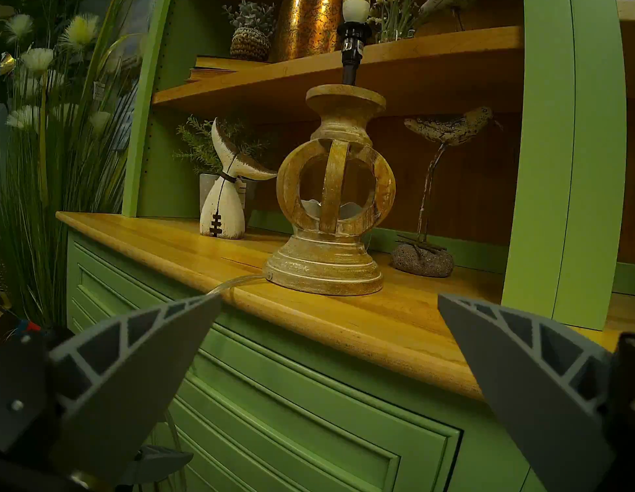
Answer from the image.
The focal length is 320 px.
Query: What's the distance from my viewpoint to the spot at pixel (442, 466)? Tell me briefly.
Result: The camera is separated from the spot at pixel (442, 466) by 0.222 metres.
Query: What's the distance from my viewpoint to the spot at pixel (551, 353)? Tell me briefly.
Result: The camera is separated from the spot at pixel (551, 353) by 0.070 metres.
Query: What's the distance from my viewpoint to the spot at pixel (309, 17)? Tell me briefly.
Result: The camera is separated from the spot at pixel (309, 17) by 0.565 metres.
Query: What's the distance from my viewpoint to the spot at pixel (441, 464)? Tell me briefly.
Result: The camera is separated from the spot at pixel (441, 464) by 0.222 metres.
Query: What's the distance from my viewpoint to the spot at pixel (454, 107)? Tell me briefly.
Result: The camera is separated from the spot at pixel (454, 107) by 0.512 metres.
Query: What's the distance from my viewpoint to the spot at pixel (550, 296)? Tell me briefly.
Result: The camera is separated from the spot at pixel (550, 296) by 0.287 metres.
